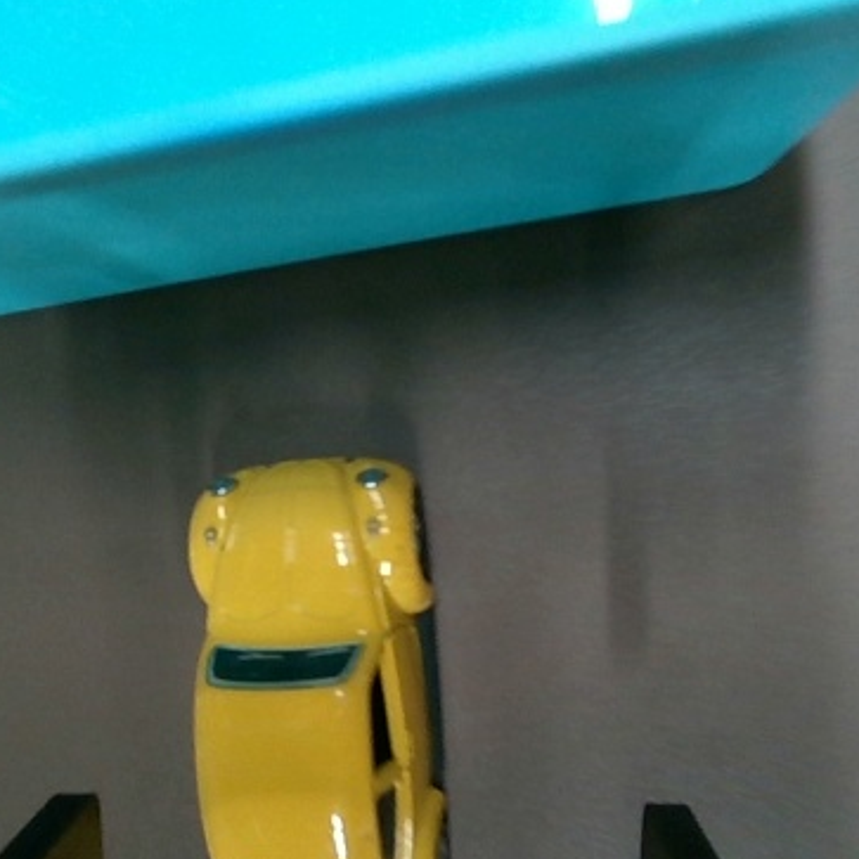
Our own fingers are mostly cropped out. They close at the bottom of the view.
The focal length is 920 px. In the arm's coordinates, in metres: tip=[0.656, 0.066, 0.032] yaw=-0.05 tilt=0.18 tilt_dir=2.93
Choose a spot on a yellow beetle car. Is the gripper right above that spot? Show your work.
Yellow beetle car: pixel (315, 699)
Spot straight below the gripper: (384, 833)
Error right in the image ≈ -0.011 m
Error up in the image ≈ 0.026 m
Image right, in the arm's axes = (cos(yaw), sin(yaw)) = (cos(-0.05), sin(-0.05)) = (0.999, -0.050)
Image up, in the arm's axes = (-sin(yaw), cos(yaw)) = (0.050, 0.999)
Move = error right · image right + error up · image up = -0.011 · (0.999, -0.050) + 0.026 · (0.050, 0.999) = (-0.010, 0.027) m
New position = tip + move = (0.656, 0.066) + (-0.010, 0.027) = (0.646, 0.093) m
Distance to move = √((-0.010)² + 0.027²) = 0.029 m
Lined up (within 0.02 m)? 0.029 ≥ 0.02, so no
